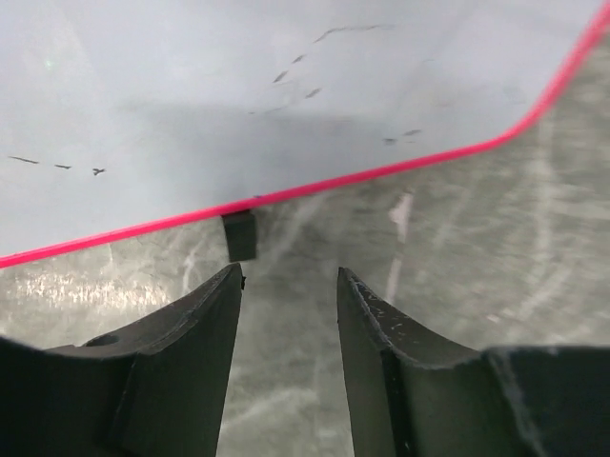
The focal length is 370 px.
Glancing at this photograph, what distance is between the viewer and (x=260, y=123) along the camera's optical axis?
0.13 metres

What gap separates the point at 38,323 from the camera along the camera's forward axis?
0.17 m

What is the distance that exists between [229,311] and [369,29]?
0.10 meters

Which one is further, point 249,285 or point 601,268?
point 601,268

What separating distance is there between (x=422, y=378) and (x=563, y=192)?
8.77 inches

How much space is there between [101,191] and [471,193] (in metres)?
0.18

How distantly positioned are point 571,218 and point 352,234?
0.450 feet

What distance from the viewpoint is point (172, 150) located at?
12.5 centimetres

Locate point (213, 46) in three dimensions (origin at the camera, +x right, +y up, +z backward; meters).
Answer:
(-0.025, 0.050, -0.101)

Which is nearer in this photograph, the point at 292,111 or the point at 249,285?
the point at 292,111

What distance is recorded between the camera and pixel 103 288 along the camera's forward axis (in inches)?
6.99

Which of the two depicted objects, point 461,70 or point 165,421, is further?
point 461,70

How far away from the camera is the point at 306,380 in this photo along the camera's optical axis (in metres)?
0.21

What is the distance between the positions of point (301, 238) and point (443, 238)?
3.16 inches

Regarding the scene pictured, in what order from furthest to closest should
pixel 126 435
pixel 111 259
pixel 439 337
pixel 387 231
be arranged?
1. pixel 387 231
2. pixel 111 259
3. pixel 439 337
4. pixel 126 435

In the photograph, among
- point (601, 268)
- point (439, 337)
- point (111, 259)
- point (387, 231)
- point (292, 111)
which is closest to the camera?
point (439, 337)

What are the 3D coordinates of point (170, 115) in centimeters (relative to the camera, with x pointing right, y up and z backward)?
(-4.1, 3.5, -11.4)

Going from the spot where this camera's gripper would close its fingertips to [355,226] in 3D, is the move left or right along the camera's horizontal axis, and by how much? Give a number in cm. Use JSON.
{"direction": "right", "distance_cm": 3.3}

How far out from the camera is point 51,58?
0.09m

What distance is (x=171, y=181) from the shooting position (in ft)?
0.45

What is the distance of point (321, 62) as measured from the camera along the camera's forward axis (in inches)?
4.51

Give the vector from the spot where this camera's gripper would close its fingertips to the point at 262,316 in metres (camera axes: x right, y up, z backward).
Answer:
(-0.016, -0.027, -0.046)

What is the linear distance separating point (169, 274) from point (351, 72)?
125mm

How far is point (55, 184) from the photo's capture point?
0.402 ft

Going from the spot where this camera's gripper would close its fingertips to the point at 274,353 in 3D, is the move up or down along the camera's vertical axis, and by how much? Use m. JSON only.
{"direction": "down", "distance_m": 0.048}

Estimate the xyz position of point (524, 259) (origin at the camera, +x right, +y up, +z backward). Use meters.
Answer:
(0.131, -0.017, -0.220)

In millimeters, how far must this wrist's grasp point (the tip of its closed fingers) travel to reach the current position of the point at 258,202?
34
